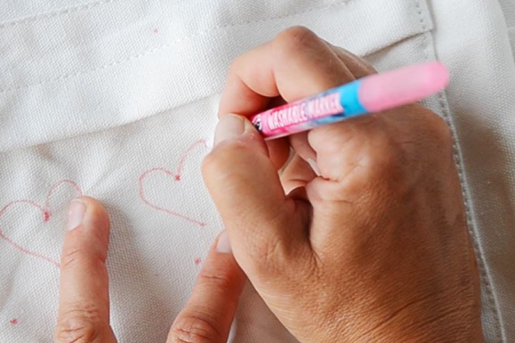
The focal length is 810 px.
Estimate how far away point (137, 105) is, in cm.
33.2
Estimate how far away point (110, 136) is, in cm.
33.5
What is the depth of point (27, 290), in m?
0.331
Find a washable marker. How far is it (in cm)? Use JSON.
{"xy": [355, 100], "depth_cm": 23.6}
